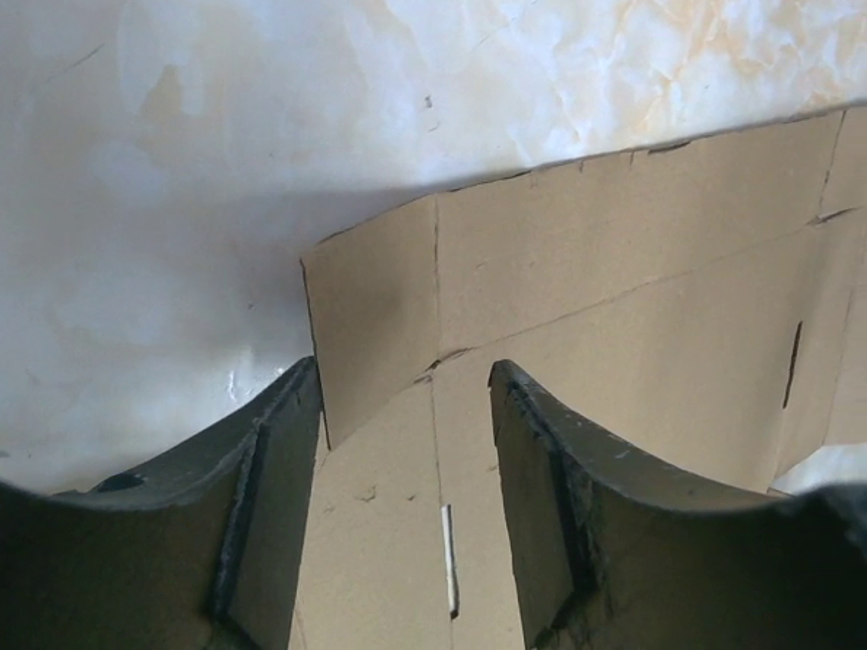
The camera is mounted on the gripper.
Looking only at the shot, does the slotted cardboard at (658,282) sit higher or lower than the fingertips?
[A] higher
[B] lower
A
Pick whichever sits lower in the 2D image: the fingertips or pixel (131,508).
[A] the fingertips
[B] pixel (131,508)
B
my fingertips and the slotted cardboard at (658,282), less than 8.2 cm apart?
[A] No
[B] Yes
A
